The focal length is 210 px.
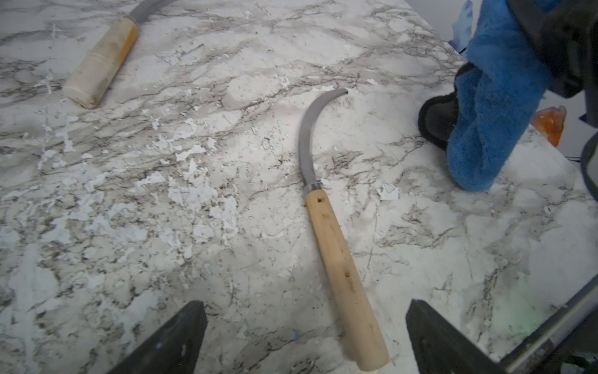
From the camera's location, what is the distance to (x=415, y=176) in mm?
240

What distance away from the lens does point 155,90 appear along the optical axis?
23.5cm

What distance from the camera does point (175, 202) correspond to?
0.184 m

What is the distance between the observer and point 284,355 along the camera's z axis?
14.8cm

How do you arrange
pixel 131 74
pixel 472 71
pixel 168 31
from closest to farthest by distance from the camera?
pixel 472 71 < pixel 131 74 < pixel 168 31

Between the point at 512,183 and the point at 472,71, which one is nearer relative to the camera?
the point at 472,71

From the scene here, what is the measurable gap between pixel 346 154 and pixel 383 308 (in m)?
0.146

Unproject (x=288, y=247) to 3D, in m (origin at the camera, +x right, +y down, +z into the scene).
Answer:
(-0.012, 0.046, 0.182)

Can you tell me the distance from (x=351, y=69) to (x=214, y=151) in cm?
23.0

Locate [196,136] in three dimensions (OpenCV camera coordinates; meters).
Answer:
(-0.109, -0.052, 0.217)

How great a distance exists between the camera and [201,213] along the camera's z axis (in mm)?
183

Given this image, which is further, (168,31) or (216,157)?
(168,31)

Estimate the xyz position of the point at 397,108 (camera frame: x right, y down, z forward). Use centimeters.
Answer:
(13.1, -10.4, 28.8)

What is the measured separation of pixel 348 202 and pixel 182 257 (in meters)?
0.154

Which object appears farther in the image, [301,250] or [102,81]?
[102,81]

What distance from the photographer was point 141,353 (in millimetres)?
61

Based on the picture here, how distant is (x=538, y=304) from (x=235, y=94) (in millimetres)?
369

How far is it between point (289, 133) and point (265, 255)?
0.128m

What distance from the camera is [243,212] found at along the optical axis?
190mm

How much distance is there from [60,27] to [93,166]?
0.688 feet

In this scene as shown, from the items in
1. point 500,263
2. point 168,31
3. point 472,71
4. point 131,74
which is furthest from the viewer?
point 168,31

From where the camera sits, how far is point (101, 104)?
8.54 inches

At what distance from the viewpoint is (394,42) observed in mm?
365
